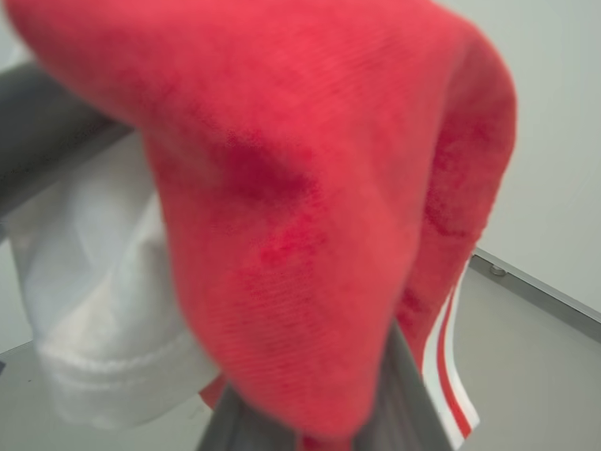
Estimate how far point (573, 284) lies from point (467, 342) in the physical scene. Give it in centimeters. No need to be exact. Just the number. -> 22
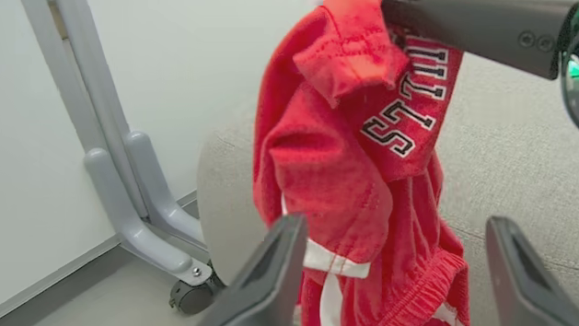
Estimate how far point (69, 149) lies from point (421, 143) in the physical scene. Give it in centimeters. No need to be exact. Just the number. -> 70
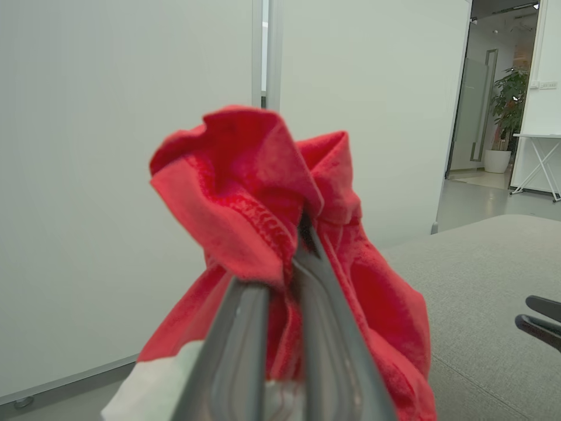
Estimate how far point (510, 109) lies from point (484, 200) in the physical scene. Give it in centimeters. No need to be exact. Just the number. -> 189
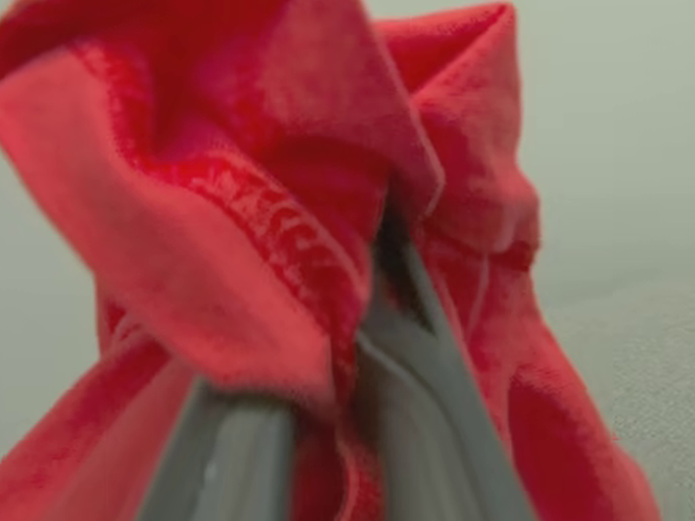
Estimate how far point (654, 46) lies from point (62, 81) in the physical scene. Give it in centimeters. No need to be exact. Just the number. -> 124
